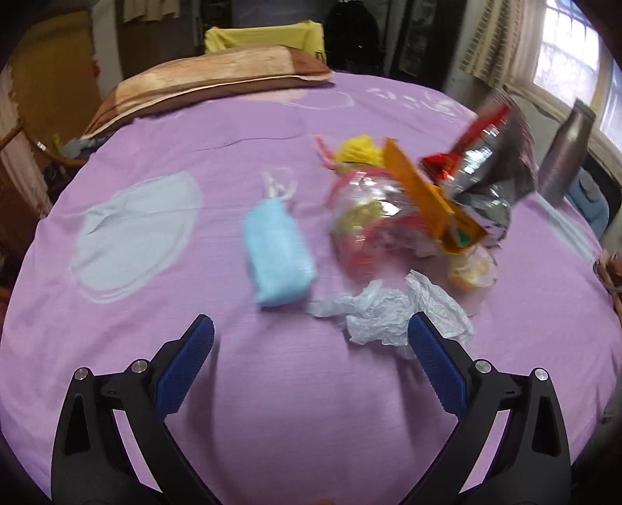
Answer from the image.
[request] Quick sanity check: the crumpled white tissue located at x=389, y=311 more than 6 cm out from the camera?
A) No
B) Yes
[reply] B
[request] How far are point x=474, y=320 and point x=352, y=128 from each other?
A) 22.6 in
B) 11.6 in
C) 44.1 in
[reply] B
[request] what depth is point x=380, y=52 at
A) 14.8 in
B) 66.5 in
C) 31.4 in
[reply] B
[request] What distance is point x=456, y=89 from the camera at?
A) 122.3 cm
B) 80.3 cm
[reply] A
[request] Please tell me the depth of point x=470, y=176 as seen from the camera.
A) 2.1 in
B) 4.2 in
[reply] B
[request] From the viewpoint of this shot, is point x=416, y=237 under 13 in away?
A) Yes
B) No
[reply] A
